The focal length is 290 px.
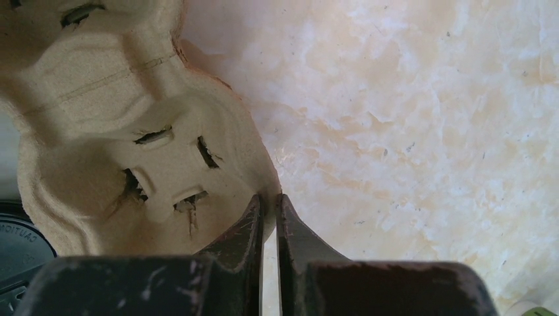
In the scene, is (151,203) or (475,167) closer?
(151,203)

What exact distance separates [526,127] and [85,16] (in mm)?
380

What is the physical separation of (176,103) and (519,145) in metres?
0.338

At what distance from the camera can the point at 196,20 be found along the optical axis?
183mm

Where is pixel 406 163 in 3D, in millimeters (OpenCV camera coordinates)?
(116, 3, 261)

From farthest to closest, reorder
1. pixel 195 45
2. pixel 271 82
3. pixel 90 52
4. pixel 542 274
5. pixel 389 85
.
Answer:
1. pixel 542 274
2. pixel 389 85
3. pixel 271 82
4. pixel 195 45
5. pixel 90 52

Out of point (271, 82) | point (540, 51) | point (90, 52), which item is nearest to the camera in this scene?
point (90, 52)

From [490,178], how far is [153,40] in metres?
0.333

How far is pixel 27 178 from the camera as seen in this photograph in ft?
0.381

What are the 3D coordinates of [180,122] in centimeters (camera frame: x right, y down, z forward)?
(-5.2, -2.0, 14.8)

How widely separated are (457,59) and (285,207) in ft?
0.733

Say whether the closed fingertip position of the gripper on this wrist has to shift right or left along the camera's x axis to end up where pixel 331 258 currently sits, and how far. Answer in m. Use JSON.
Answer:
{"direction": "right", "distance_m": 0.017}

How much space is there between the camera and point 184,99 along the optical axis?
0.131m

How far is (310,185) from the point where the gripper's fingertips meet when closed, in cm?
9.6

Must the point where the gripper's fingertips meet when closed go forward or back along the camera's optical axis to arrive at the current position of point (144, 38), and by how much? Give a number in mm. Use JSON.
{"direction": "back", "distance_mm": 35}

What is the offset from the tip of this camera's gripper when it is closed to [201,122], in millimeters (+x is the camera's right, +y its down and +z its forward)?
(-37, -40, -1)

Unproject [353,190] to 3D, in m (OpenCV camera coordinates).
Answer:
(0.066, 0.027, 0.254)

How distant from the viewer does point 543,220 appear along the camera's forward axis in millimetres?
340

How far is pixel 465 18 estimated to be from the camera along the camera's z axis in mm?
234

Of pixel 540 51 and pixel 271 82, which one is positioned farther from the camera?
pixel 540 51

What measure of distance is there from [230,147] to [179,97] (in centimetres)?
3.2

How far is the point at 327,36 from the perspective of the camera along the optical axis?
0.685ft

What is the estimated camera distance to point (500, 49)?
9.93 inches

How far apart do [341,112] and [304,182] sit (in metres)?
0.065

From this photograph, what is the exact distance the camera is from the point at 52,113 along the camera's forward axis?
114 millimetres

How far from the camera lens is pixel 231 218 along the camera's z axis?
0.167 meters

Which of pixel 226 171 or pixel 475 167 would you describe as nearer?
pixel 226 171
